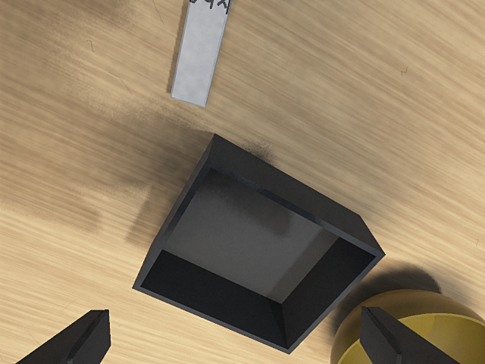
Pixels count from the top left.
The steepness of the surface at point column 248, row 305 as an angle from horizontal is 90°.
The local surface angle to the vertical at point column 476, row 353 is 20°.
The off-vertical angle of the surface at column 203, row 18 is 90°.
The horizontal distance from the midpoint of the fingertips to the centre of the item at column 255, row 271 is 8 millimeters.
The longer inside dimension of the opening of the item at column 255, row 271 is 82 millimeters.
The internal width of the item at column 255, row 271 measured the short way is 69 millimeters.
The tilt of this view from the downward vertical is 25°.
